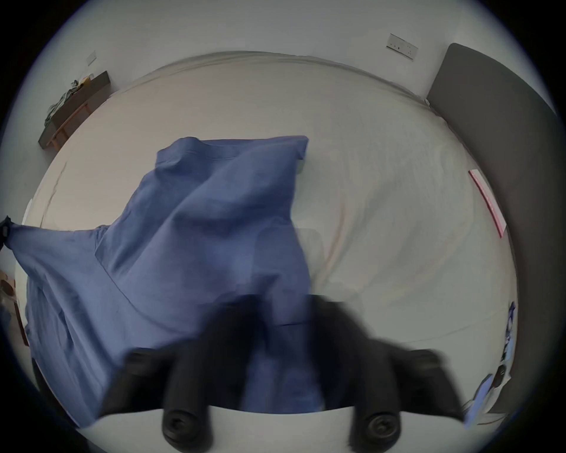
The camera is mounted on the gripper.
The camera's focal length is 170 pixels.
closer to viewer pixel <340, 283> vs pixel <291, 210>	Pixel <340, 283>
pixel <240, 83> z-depth	0.286 m
3D distance between pixel <194, 184> and pixel <344, 132>	0.209 m
pixel <344, 132> z-depth	0.210 m
camera depth of pixel <194, 184>	0.135 m
lens-to-pixel <369, 149> distance	0.199 m
depth to pixel <345, 121>	0.227 m
